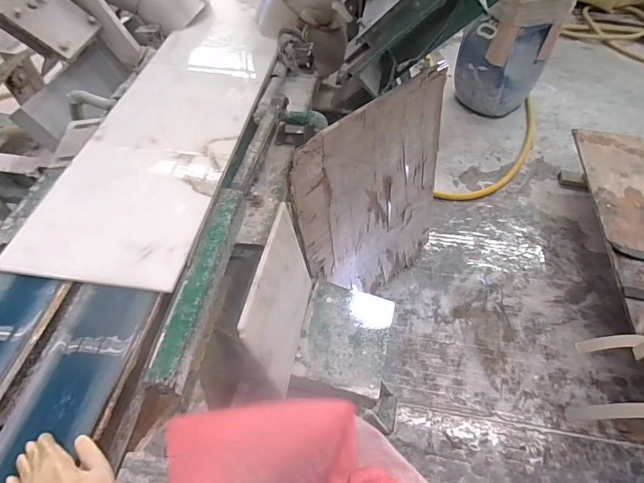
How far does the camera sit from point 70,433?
552mm

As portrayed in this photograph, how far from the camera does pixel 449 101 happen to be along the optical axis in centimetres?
214.0

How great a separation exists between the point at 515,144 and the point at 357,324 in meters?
1.426

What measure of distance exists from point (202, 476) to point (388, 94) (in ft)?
2.812

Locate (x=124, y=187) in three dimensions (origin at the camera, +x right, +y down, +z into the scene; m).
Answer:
(-0.369, -0.102, 0.784)

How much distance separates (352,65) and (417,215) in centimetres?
62.7

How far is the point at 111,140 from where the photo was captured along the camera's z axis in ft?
2.889

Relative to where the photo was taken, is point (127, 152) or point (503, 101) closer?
point (127, 152)

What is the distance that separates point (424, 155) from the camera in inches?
48.17

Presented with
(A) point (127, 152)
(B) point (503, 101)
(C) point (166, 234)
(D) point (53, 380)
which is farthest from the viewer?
(B) point (503, 101)

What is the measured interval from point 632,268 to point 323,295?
102.4 cm

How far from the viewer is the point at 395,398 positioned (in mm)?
1275

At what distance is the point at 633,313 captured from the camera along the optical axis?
1.187 metres

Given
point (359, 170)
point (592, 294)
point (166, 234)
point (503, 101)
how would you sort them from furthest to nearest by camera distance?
point (503, 101), point (592, 294), point (359, 170), point (166, 234)

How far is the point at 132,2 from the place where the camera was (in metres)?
1.131

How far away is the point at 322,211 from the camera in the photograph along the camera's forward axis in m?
1.042

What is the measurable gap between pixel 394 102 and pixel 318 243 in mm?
418

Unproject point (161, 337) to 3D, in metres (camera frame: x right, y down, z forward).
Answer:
(-0.235, 0.142, 0.618)

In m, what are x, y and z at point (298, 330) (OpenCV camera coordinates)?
(-0.055, 0.218, 1.003)

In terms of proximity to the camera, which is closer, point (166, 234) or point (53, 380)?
point (53, 380)

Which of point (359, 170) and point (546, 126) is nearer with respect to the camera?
point (359, 170)

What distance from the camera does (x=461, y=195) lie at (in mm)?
1782

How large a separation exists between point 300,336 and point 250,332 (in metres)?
0.306
